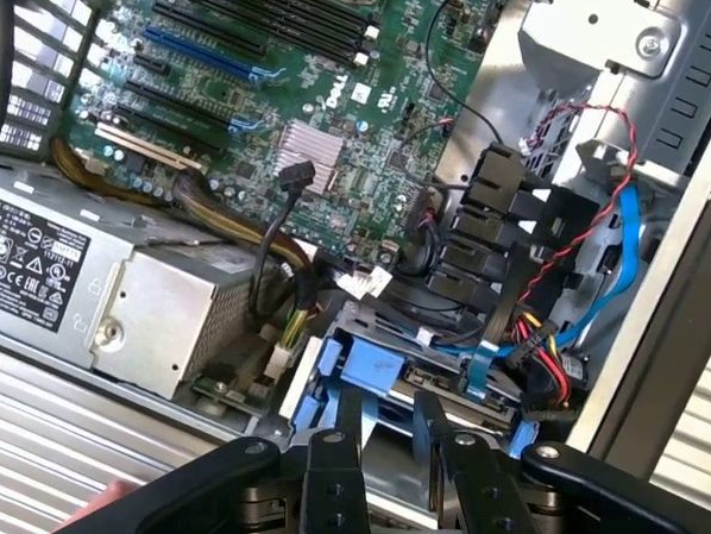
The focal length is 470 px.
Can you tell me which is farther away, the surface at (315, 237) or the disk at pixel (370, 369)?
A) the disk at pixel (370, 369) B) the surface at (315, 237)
B
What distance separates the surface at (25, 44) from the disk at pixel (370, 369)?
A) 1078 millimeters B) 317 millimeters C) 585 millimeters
B
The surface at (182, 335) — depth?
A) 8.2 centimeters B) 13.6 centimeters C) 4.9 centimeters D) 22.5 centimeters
D
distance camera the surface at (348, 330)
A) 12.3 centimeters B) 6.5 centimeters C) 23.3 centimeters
C
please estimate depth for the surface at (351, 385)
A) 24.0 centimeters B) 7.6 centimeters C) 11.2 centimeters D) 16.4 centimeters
A
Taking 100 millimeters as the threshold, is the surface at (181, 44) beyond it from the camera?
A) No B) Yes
B
